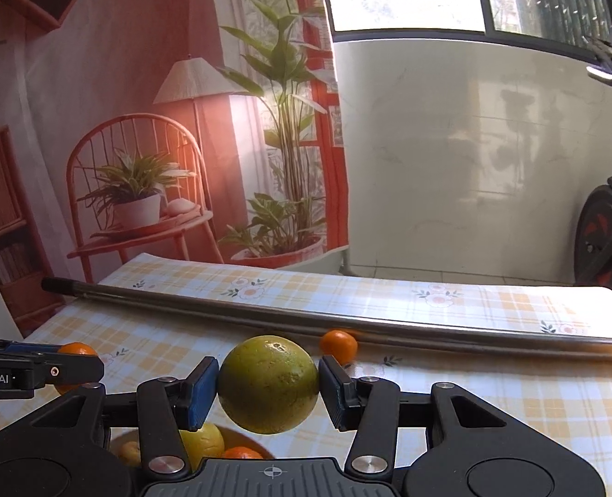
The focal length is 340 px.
The camera's distance to the surface at (48, 201) is greater than its distance to the surface at (140, 280) by 21 centimetres.
Comparing the surface at (54, 255) with the surface at (351, 299), the nearer to the camera is the surface at (351, 299).
Relative to the camera, the surface at (217, 175) sits at a depth of 102 centimetres.
Looking through the camera, the surface at (397, 76) is about 121 centimetres away.
